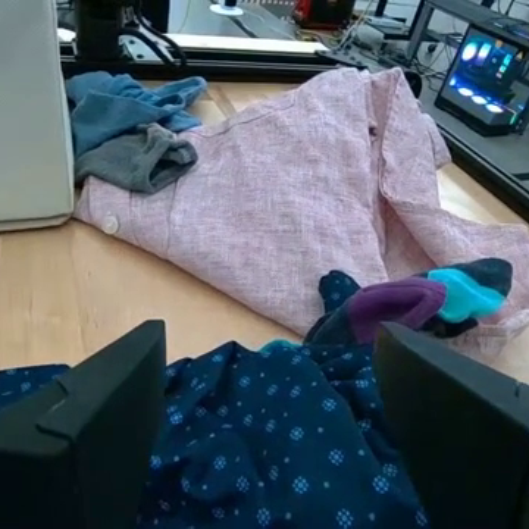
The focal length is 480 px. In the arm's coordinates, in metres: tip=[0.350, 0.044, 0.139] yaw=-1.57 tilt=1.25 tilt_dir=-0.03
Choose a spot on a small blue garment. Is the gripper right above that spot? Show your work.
Small blue garment: at (118, 105)
Spot straight below the gripper: (229, 510)
Error right in the picture ≈ -0.095 m
Error up in the picture ≈ 0.334 m
Picture right, in the arm's axes = (cos(yaw), sin(yaw)) = (cos(-1.57), sin(-1.57)) = (0.001, -1.000)
Picture up, in the arm's axes = (-sin(yaw), cos(yaw)) = (1.000, 0.001)
Move = error right × picture right + error up × picture up = -0.095 × (0.001, -1.000) + 0.334 × (1.000, 0.001) = (0.334, 0.095) m
New position = tip + move = (0.350, 0.044) + (0.334, 0.095) = (0.684, 0.139) m
Distance to move = √(0.334² + 0.095²) = 0.347 m
Lined up (within 0.02 m)? 0.347 ≥ 0.02, so no
